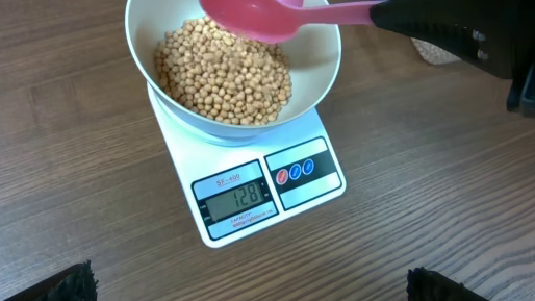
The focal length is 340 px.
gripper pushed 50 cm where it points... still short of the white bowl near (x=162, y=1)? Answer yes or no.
no
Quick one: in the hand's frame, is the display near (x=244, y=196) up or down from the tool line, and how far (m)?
down: 0.092 m
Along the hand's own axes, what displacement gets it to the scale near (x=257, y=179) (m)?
left: 0.002 m, down: 0.079 m, forward: 0.207 m
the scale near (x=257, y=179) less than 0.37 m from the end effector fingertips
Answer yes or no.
yes
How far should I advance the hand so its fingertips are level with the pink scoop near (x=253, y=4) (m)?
0.189 m
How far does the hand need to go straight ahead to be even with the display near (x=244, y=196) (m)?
0.198 m
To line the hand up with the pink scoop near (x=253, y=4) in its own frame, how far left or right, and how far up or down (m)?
left: 0.005 m, up: 0.069 m
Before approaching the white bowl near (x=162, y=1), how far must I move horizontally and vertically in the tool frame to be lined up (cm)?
left: 8.1 cm, up: 7.1 cm
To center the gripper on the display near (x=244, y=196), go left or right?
left
